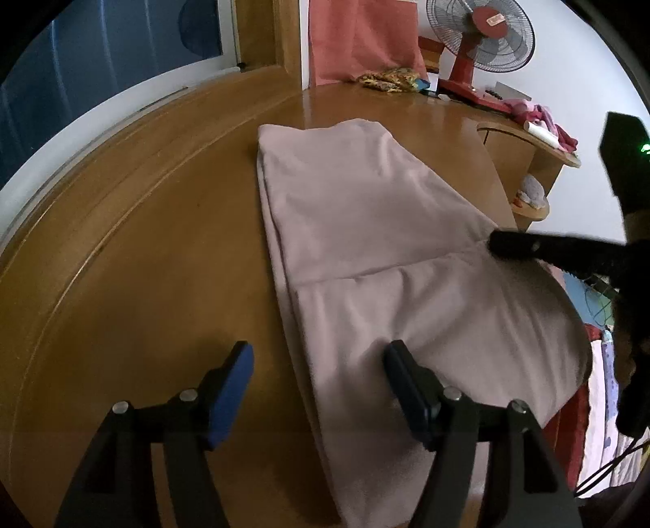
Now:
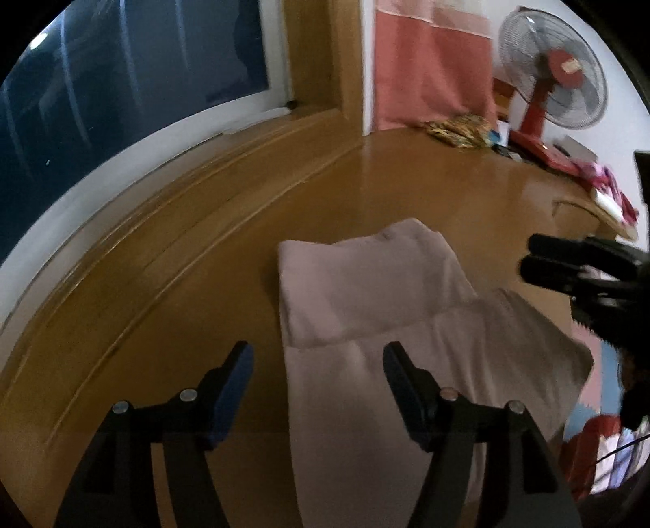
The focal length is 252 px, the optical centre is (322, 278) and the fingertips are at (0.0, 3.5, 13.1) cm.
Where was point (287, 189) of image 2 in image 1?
[241, 123]
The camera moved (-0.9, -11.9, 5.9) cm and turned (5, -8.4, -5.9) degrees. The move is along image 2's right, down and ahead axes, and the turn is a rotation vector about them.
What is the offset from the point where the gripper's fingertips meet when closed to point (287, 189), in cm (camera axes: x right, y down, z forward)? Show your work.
In image 1: (241, 123)
Lens distortion: too large to triangulate
Depth by eye ~ 33.6 cm
Right of the camera ~ -4.9 cm
Down from the camera ~ -12.5 cm
From the fingertips = (right, down, depth) - fingertips = (-4.9, -12.5, 33.6) - (0.0, 3.5, 13.1) = (-4.9, -16.0, 20.5) cm
Would closing now pinch that exact spot? no
